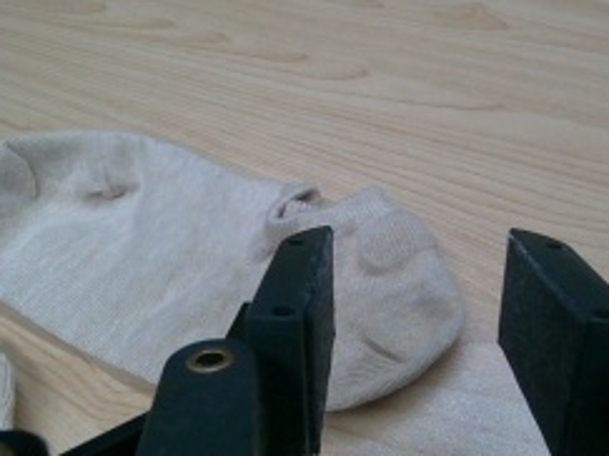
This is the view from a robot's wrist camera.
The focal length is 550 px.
Depth check: is the spot at pixel [607, 454] in front of the spot at pixel [164, 36] from the camera's point of view?
Options: Yes | No
Yes
Distance of the spot at pixel [236, 176] from the lens?
Options: 16.2 inches | 31.4 inches | 8.3 inches
8.3 inches
I'm wondering how far the spot at pixel [577, 78] is from the spot at pixel [607, 454].
Options: 12.8 inches | 7.9 inches
7.9 inches
Please report the distance between the lens and the spot at pixel [577, 78].
Options: 14.2 inches | 22.4 inches | 9.0 inches
9.0 inches
How much further from the camera does the spot at pixel [324, 151] appear to be than the spot at pixel [442, 329]?
Options: 4.3 inches | 2.8 inches
2.8 inches
